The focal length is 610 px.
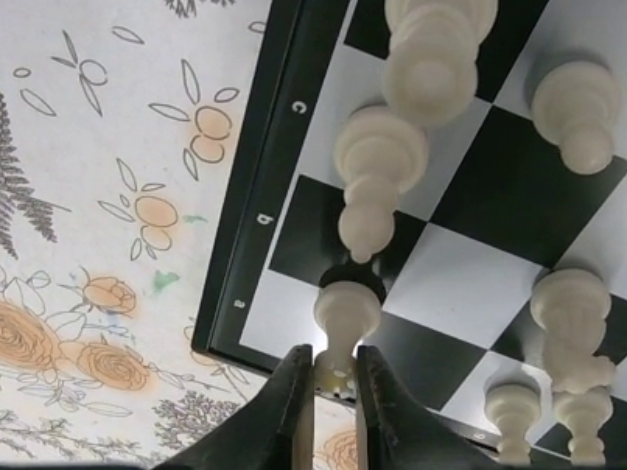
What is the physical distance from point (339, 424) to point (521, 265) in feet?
0.362

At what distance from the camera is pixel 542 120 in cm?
11.5

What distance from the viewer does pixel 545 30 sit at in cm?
11.0

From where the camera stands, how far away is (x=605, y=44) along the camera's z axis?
0.109 m

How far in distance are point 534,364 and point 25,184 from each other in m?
0.155

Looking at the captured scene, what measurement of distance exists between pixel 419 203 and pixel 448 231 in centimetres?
1.0

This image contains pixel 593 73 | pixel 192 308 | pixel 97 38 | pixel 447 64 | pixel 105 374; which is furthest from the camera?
pixel 105 374

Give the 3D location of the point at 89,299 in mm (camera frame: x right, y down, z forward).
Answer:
(-76, 22, 209)

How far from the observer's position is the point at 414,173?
124mm

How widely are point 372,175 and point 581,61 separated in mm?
43

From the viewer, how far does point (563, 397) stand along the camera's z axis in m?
0.160

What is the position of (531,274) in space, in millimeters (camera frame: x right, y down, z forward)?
(52, 10, 143)

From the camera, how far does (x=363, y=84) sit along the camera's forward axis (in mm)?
125

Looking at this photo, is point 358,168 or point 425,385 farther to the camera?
point 425,385

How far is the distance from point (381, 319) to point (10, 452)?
0.226 metres

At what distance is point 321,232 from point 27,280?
11.8 centimetres

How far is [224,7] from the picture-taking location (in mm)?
139

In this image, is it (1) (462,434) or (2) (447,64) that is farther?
(1) (462,434)

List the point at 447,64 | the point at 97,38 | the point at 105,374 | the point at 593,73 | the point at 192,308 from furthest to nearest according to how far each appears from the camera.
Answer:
the point at 105,374 → the point at 192,308 → the point at 97,38 → the point at 593,73 → the point at 447,64

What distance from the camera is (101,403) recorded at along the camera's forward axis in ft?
0.815

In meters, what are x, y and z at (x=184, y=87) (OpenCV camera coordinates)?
(-0.031, -0.036, 0.153)

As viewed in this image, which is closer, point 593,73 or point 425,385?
point 593,73

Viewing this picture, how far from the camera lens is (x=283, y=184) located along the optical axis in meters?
0.143
